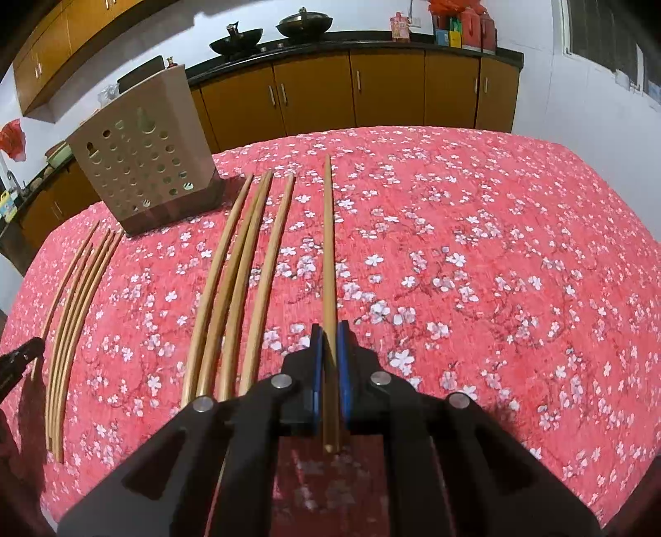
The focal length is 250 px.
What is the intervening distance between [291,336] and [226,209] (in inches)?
5.85

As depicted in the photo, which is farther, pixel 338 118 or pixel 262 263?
pixel 338 118

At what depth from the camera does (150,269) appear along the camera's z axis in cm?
18.0

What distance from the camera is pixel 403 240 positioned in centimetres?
16.8

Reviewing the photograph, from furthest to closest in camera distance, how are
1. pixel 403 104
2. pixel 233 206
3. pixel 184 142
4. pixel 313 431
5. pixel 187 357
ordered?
pixel 403 104
pixel 233 206
pixel 184 142
pixel 187 357
pixel 313 431

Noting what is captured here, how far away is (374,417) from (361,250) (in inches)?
4.59

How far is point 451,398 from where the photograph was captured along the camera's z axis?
0.214 feet

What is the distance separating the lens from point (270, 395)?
6.9 centimetres

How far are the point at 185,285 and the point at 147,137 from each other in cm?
13.2

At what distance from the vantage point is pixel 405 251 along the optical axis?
0.529 feet

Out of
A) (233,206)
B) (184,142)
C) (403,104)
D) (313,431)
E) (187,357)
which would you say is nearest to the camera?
(313,431)

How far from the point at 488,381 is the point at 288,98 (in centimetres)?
134.7

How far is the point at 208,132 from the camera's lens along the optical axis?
1.09 meters

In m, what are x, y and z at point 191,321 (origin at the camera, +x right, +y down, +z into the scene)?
(-0.088, 0.033, 0.144)

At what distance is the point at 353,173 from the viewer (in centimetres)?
23.4

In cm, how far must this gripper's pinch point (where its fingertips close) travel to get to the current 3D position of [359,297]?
3.0

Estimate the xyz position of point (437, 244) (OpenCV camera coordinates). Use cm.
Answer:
(7.4, -1.7, 16.3)

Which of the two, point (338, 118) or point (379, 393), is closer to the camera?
point (379, 393)

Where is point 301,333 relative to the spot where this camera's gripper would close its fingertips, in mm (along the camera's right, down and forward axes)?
(-16, -2, 3)

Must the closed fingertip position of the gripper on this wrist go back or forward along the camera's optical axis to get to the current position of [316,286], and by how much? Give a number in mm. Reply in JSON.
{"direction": "forward", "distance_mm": 22}

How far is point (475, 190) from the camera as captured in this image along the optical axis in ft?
0.67

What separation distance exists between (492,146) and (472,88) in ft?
4.40

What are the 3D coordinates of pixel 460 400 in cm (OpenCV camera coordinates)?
(4.0, 4.1, 6.3)

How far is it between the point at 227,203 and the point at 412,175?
0.18 metres

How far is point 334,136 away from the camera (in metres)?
0.30

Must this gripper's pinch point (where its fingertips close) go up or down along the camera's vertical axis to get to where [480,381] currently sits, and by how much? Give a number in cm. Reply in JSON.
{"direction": "down", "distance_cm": 1.9}

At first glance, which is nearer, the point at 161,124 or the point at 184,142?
the point at 161,124
